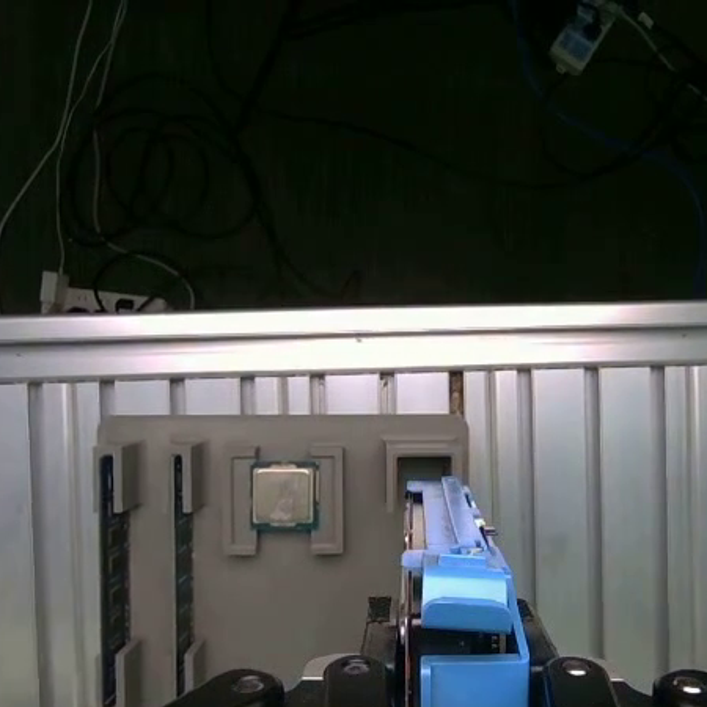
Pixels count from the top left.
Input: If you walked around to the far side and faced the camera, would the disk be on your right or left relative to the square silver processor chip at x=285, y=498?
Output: Left.
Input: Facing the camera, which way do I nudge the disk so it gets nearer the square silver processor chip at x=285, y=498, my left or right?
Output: Right.
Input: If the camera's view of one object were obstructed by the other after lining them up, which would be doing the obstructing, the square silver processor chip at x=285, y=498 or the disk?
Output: The disk.
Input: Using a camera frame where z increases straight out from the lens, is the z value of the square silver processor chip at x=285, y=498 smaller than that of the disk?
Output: No.
